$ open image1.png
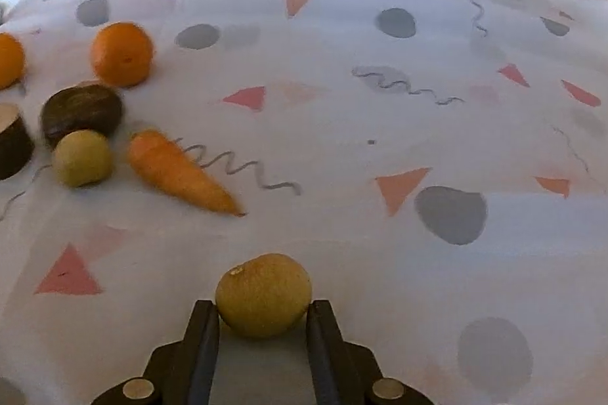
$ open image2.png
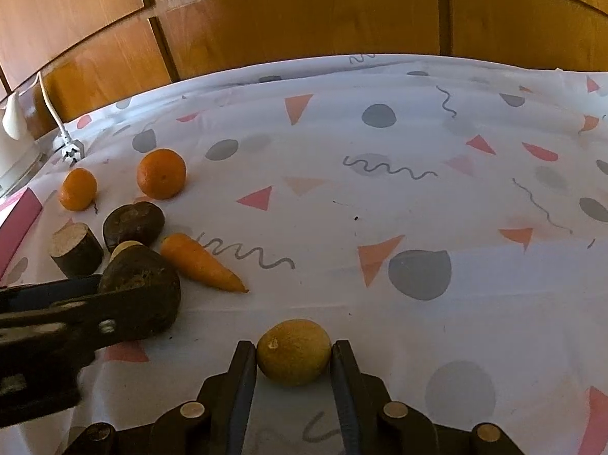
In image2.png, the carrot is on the left.
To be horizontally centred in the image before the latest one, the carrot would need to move right.
